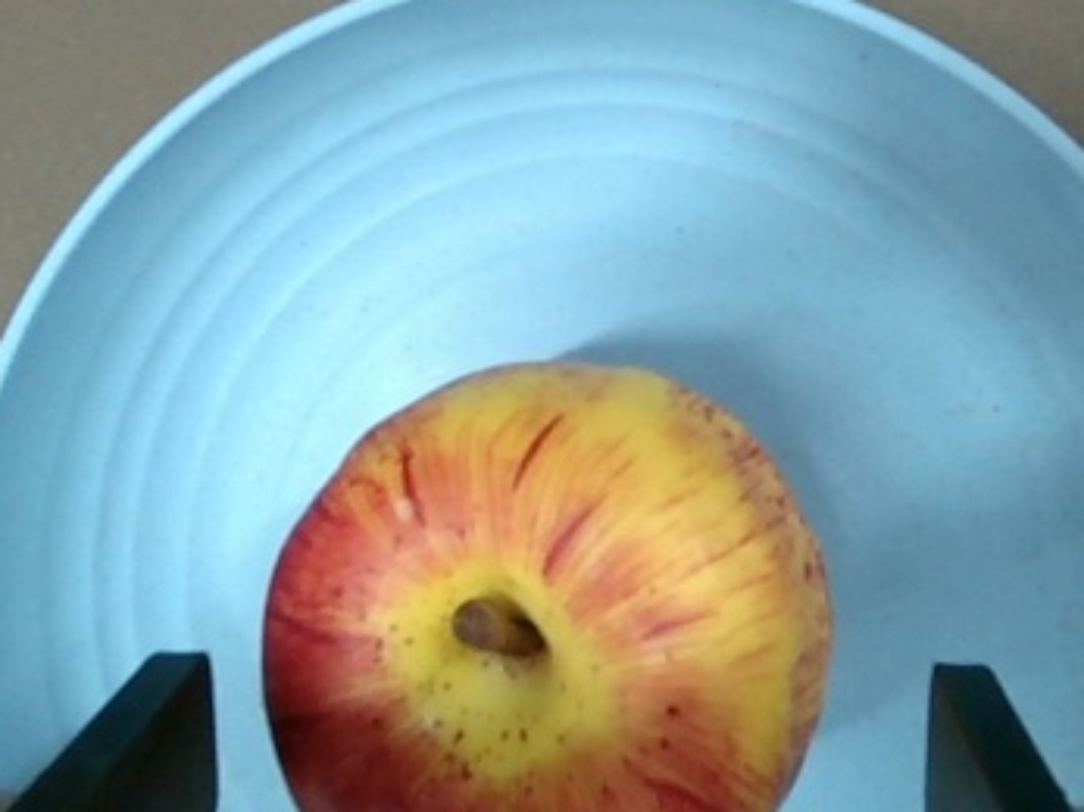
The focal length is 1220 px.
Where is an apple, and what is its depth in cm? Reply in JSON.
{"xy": [548, 607], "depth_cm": 14.1}
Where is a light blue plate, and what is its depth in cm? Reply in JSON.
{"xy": [720, 176], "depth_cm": 19.2}
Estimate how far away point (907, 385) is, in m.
0.191
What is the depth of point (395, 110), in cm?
19.1
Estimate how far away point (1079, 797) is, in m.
0.185
